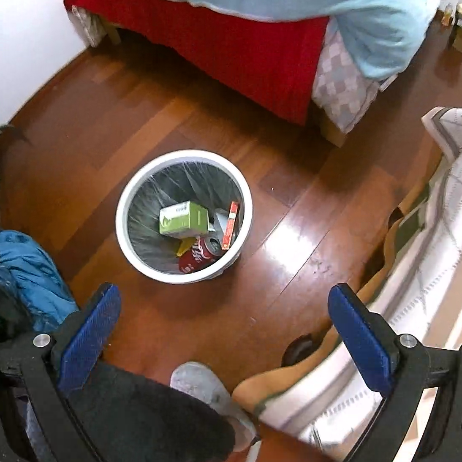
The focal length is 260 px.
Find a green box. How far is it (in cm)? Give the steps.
Pixel: (184, 219)
Edge pixels: (159, 223), (208, 216)
Span in pixels = √((208 − 159)² + (223 − 216)²) = 49 px
Real span ≈ 10.9 cm
Depth = focal length × real span / span in pixels = 260 × 10.9 / 49 = 57.8 cm
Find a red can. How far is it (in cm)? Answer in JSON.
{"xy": [205, 249], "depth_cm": 53.9}
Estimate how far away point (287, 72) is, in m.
0.560
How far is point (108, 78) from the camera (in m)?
1.086
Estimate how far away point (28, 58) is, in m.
0.953
